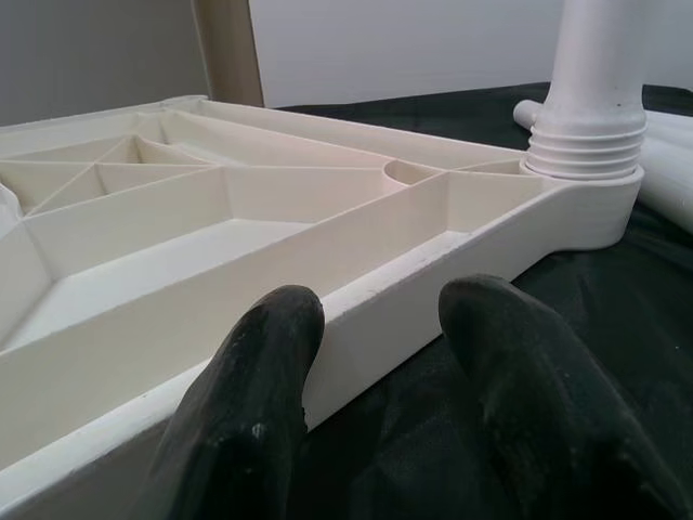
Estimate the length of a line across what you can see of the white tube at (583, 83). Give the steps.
True size ~ 3.5 cm
Edge pixels: (553, 77), (640, 96)
Size in the image = sqrt((640 - 553)**2 + (96 - 77)**2) = 89 px
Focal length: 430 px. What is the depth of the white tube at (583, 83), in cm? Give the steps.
Distance from the camera = focal length * true size / size in the image = 430 * 3.5 / 89 = 16.9 cm
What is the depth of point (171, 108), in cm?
46.3
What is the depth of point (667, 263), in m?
0.188
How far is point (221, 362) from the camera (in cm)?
6.9
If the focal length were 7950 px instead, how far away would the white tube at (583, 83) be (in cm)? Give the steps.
Distance from the camera = focal length * true size / size in the image = 7950 * 3.5 / 89 = 312.6 cm
